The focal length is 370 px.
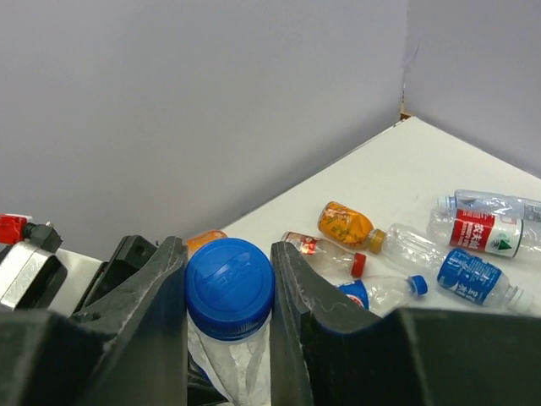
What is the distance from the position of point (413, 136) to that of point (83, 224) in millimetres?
734

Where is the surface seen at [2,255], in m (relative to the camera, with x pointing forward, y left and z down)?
(0.209, 0.164, 0.032)

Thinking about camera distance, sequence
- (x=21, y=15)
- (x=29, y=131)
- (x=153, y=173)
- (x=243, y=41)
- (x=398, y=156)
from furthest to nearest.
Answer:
(x=398, y=156) > (x=153, y=173) > (x=243, y=41) > (x=29, y=131) > (x=21, y=15)

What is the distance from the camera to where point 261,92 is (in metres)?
0.69

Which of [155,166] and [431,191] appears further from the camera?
[431,191]

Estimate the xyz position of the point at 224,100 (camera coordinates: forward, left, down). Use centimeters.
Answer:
(65.8, 8.4, -18.5)

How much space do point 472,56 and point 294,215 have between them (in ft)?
1.48

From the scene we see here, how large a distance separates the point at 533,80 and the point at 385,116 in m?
0.32

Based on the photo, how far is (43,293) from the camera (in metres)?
0.22

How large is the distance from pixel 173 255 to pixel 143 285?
2.2 centimetres

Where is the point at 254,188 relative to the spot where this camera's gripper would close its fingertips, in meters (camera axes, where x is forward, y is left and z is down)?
(0.678, 0.021, -0.051)

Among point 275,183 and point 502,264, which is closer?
point 502,264

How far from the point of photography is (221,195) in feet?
2.56

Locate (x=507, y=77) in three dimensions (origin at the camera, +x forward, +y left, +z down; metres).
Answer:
(0.682, -0.419, -0.223)

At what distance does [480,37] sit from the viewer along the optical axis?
2.246 ft

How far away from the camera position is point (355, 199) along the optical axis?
77.7 cm

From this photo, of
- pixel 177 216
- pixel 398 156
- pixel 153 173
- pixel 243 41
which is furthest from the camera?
pixel 398 156

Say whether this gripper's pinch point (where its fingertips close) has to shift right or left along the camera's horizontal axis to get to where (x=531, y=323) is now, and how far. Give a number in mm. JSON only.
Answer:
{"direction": "right", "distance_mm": 40}

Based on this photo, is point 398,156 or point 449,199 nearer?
point 449,199

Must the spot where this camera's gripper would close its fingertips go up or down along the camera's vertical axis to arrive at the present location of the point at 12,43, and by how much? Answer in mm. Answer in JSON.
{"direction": "up", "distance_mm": 223}

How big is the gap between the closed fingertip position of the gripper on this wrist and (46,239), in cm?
14.3

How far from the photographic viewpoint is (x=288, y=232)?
2.261ft

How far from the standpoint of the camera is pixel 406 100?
925 mm

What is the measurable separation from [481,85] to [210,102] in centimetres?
51.8

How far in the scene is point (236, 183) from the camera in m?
0.79

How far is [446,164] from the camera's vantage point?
0.80 metres

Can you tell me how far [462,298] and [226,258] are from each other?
0.58 metres
